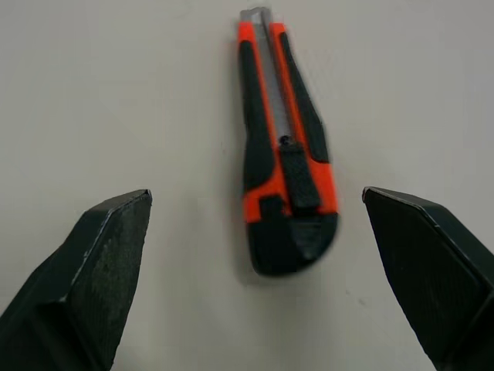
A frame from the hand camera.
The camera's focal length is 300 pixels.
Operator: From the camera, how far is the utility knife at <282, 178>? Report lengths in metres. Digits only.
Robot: 0.126
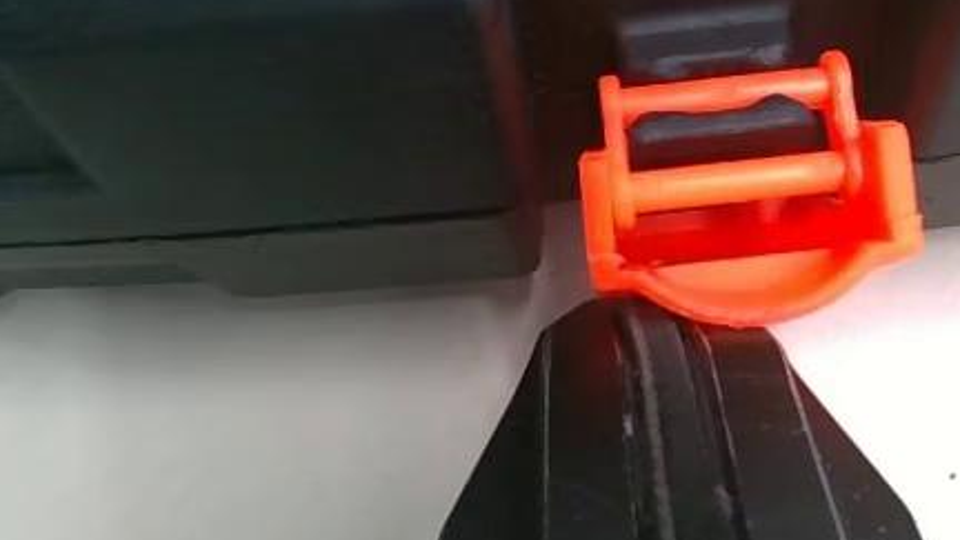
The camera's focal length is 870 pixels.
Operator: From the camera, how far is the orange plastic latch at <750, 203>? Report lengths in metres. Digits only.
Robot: 0.074
